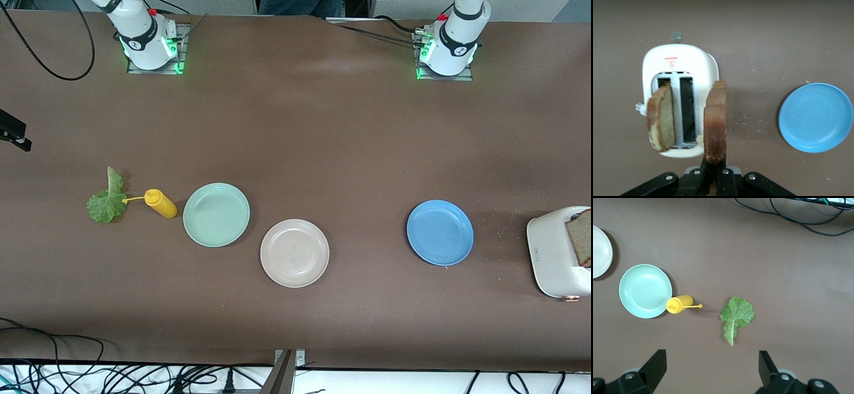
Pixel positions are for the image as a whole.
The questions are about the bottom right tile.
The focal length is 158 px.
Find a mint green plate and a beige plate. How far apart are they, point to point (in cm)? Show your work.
Mint green plate: pixel (644, 291), depth ≈ 59.2 cm
Beige plate: pixel (599, 251), depth ≈ 57.6 cm
Difference in the image plane ≈ 21.9 cm
Depth difference = 59.2 - 57.6 = 1.6 cm
Distance = sqrt(difference in the image plane^2 + depth difference^2) = sqrt(21.9^2 + 1.6^2) = 22.0 cm
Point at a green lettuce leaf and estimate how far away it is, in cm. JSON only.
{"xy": [736, 314], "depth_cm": 57.7}
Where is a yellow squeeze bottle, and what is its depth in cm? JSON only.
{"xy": [679, 303], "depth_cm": 45.4}
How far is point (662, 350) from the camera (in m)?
0.143
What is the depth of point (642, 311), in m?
0.594
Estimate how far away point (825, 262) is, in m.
0.571
